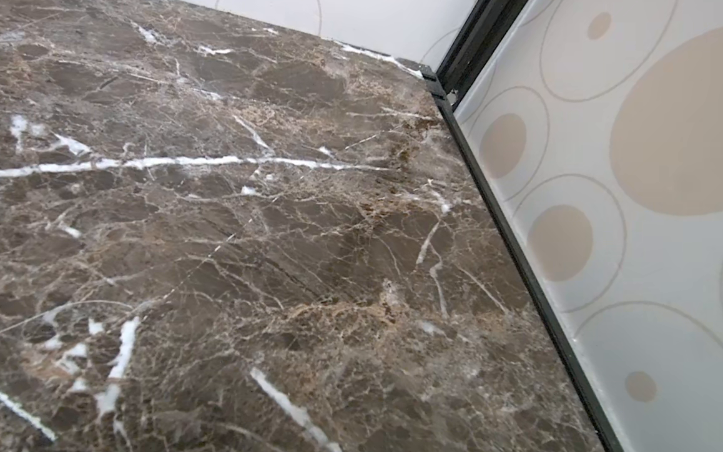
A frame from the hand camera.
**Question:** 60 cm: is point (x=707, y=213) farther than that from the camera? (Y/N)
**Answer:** N

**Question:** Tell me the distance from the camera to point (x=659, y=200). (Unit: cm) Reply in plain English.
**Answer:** From the look of it, point (x=659, y=200) is 31.8 cm from the camera.

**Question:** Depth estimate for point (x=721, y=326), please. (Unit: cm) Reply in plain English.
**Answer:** Point (x=721, y=326) has a depth from the camera of 27.8 cm.

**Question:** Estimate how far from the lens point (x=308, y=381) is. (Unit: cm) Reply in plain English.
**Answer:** From the viewpoint of this photo, point (x=308, y=381) is 18.2 cm away.

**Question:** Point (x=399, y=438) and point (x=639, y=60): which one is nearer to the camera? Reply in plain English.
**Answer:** Weighing point (x=399, y=438) against point (x=639, y=60) for camera distance, the nearer is point (x=399, y=438).

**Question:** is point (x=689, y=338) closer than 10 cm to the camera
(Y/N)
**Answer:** N

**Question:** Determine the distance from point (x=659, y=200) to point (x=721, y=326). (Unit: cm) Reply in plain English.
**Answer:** The distance separating point (x=659, y=200) and point (x=721, y=326) is roughly 8.0 cm.

